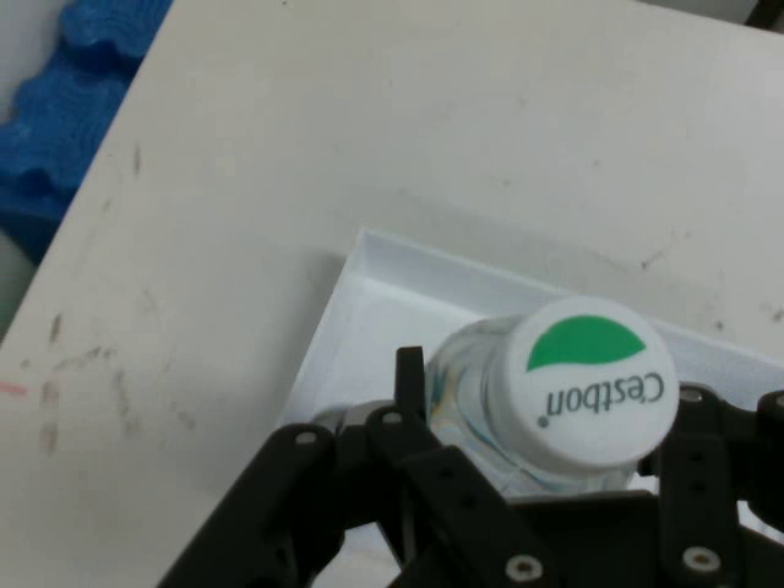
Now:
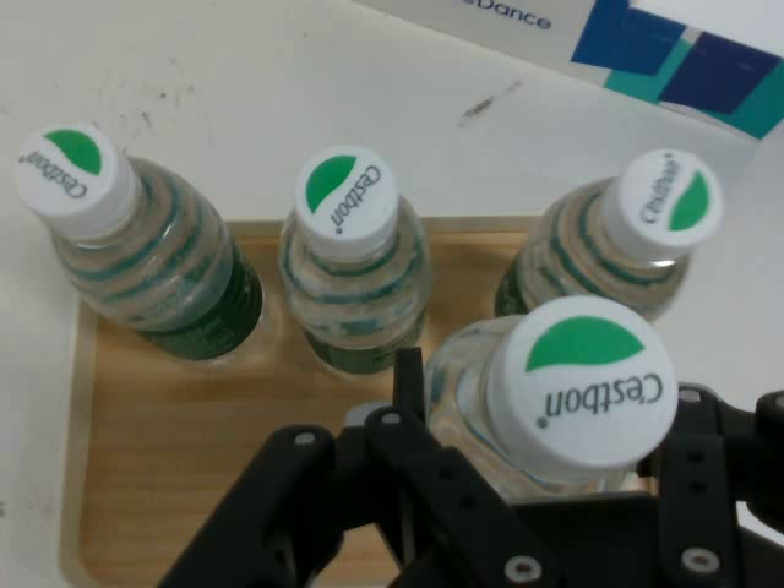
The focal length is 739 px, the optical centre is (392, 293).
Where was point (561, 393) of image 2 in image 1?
moved
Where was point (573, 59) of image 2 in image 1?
out of view
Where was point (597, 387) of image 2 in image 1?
moved
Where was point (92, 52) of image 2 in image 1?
out of view
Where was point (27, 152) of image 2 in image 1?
out of view
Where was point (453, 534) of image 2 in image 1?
on the gripper
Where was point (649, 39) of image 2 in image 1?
out of view
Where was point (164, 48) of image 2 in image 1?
out of view
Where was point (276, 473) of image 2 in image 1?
on the gripper
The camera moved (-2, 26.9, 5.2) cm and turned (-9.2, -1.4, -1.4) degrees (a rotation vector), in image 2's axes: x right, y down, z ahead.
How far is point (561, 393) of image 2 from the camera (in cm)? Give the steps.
In image 1: it moved, so can't triangulate
Estimated depth ≈ 13.6 cm
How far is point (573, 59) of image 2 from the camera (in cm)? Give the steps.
In image 1: out of view, so can't triangulate
Estimated depth ≈ 43.6 cm
